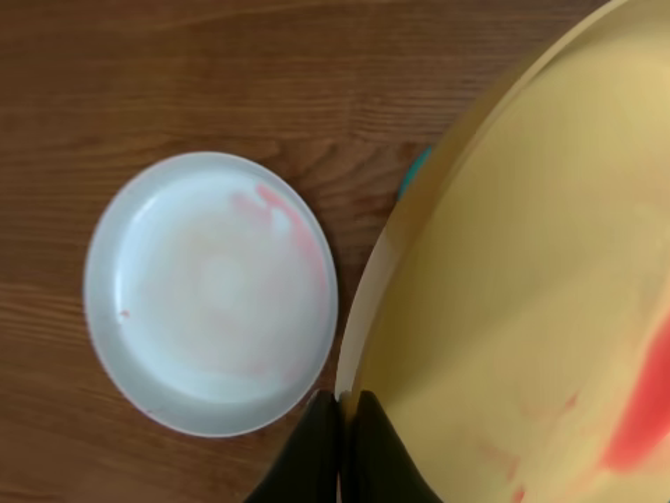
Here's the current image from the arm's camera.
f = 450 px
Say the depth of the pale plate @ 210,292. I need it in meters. The distance between the lens and the pale plate @ 210,292 is 0.316 m.
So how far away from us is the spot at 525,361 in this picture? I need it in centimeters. The distance between the lens and the spot at 525,361 is 10.8 cm.
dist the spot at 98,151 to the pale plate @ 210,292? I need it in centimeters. The 3D distance between the spot at 98,151 and the pale plate @ 210,292 comes to 14.1 cm.
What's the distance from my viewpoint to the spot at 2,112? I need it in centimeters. In this image, the depth of the spot at 2,112 is roughly 36.9 cm.
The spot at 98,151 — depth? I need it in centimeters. In this image, the depth of the spot at 98,151 is roughly 34.4 cm.
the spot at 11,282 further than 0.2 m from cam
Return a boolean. True
